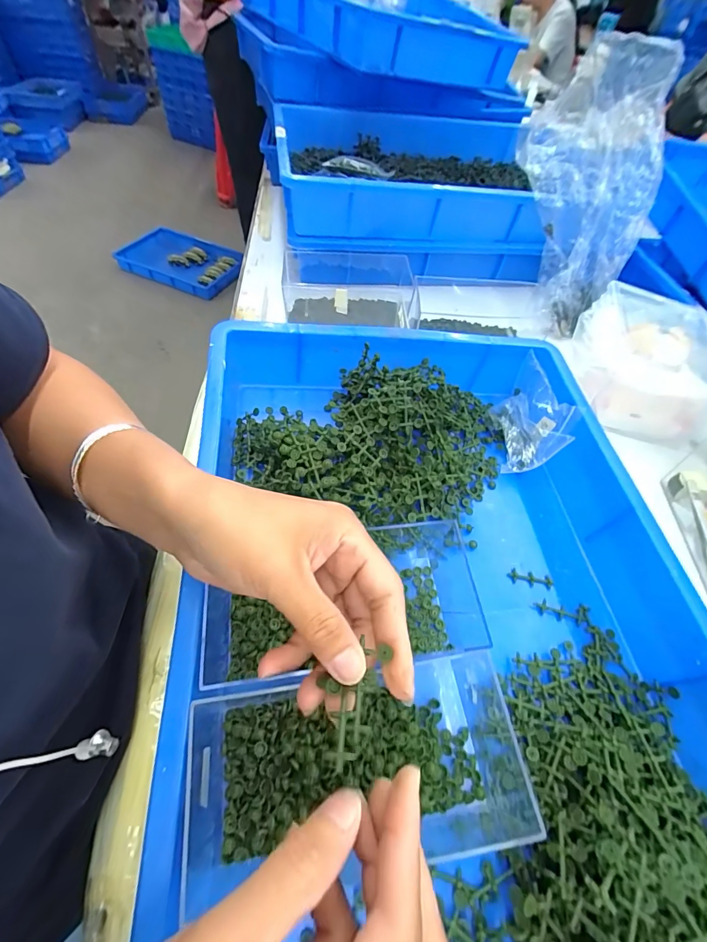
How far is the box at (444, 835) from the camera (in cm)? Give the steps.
Opposite edges: (182, 826), (520, 750)
True size ≈ 22.9 cm
Size in the image = sqrt((520 - 182)^2 + (826 - 750)^2) = 346 px
Focal length ≈ 390 px
Depth = focal length * true size / size in the image = 390 * 22.9 / 346 = 25.8 cm
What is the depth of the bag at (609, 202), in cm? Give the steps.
Opposite edges: (615, 32), (561, 336)
True size ≈ 43.4 cm
Size in the image = sqrt((615 - 561)^2 + (336 - 32)^2) = 309 px
Depth = focal length * true size / size in the image = 390 * 43.4 / 309 = 54.8 cm
